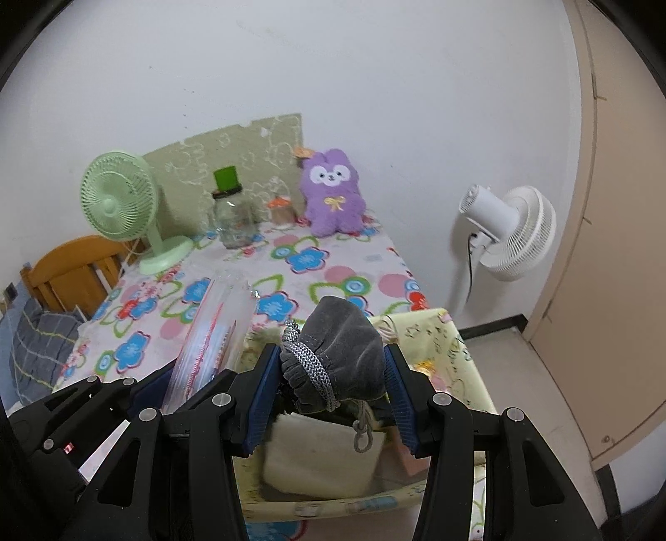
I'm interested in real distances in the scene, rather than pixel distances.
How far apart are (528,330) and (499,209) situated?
0.907m

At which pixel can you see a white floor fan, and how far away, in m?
(508, 232), 0.545 m

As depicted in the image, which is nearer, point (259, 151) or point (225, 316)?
point (225, 316)

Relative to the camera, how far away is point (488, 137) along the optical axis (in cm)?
56.9

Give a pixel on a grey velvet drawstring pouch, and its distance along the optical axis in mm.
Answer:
(341, 353), 112 mm

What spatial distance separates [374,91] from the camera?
498 mm

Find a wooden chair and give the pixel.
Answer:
[75, 270]

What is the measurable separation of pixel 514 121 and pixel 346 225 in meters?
0.669

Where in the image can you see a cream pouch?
(321, 453)

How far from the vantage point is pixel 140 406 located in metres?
0.090

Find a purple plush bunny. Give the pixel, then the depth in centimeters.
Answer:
(333, 192), 53.4 centimeters

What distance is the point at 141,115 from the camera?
431 mm

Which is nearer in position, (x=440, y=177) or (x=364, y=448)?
(x=364, y=448)

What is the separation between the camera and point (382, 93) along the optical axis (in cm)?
50.1

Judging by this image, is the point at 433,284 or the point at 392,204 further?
the point at 433,284

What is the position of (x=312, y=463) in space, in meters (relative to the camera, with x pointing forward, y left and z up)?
(0.163, 0.014, -0.138)

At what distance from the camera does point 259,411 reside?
0.078 m

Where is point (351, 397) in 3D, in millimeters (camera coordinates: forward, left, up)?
(110, -9, -52)

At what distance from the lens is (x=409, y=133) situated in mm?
569

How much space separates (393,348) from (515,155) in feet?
2.892

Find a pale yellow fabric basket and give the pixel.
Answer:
[454,345]

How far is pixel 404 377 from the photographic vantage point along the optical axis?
90 millimetres

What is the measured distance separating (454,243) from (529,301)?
0.684 metres
